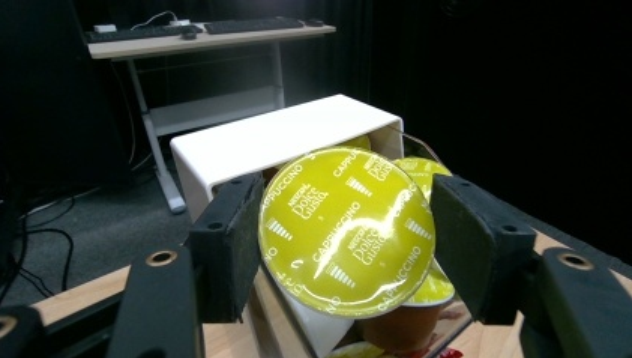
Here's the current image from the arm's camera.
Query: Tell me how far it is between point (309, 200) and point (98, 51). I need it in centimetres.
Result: 130.8 cm
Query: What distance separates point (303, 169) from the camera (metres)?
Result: 0.089 m
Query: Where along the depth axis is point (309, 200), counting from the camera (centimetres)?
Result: 8.5 cm
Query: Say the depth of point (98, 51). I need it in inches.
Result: 42.6 in
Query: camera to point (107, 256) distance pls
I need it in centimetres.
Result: 128.6 cm
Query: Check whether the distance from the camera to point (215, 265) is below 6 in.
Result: yes
